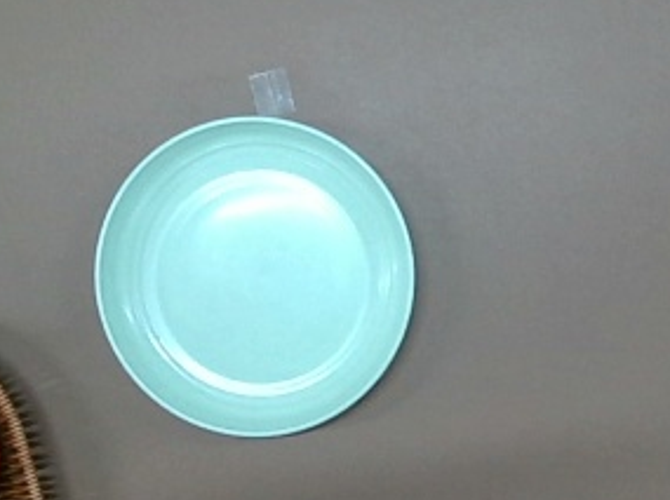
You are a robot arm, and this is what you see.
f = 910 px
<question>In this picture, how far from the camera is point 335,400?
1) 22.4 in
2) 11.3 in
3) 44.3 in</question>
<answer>1)</answer>
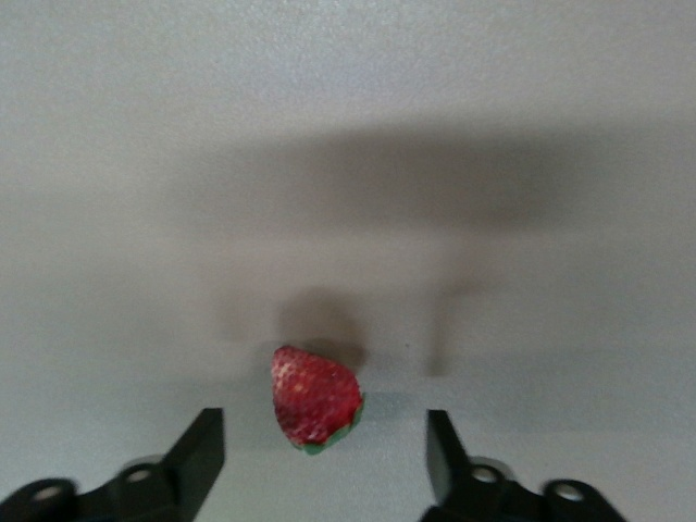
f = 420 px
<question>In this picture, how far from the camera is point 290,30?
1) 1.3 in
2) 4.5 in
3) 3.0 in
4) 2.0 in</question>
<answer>2)</answer>
